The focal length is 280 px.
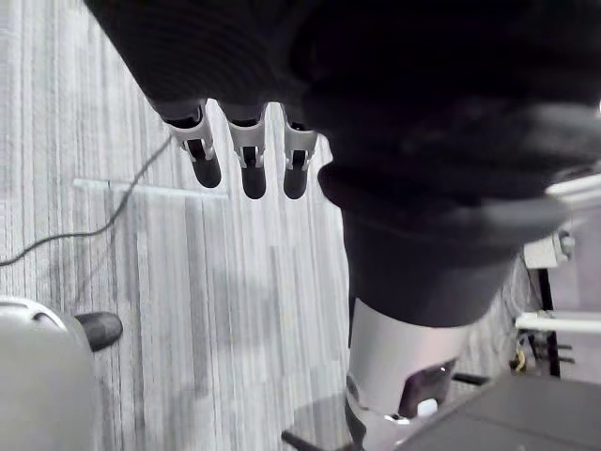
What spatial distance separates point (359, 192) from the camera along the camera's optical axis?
6.6cm

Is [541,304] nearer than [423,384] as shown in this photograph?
No

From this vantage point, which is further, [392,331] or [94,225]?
[94,225]

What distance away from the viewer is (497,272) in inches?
2.64

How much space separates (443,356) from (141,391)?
0.651 metres

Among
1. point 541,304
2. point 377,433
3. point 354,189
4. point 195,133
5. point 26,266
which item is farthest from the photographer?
point 541,304

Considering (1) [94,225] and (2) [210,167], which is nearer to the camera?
(2) [210,167]

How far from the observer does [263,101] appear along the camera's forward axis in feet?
0.277

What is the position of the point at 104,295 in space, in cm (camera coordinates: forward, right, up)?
(53.2, -38.3, -11.7)

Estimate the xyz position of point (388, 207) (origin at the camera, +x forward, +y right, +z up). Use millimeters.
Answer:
(62, 17, 6)

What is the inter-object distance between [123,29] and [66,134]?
2.107ft

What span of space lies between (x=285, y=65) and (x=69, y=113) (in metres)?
0.681

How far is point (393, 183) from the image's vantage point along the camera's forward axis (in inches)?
2.39

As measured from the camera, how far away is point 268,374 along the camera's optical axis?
69.3cm

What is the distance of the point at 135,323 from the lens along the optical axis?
554 mm

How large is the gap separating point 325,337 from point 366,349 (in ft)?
2.493

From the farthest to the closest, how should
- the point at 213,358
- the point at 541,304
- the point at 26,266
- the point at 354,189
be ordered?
the point at 541,304, the point at 213,358, the point at 26,266, the point at 354,189

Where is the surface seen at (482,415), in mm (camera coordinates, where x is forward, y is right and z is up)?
(524, 324, -340)

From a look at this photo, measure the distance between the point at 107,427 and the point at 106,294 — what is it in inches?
9.46

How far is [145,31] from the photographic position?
60 mm

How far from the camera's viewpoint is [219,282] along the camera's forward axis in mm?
652

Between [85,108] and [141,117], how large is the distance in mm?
94

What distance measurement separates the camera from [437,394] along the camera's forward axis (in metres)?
0.091
